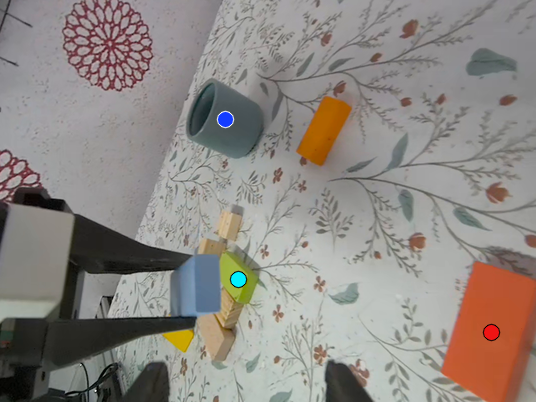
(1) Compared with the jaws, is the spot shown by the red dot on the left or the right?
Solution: right
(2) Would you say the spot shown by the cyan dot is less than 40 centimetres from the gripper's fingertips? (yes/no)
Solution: yes
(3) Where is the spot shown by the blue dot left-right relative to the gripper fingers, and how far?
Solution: left: 2.1 centimetres
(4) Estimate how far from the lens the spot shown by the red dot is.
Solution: 16.8 centimetres
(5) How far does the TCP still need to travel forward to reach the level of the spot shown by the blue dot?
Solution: 32.7 centimetres
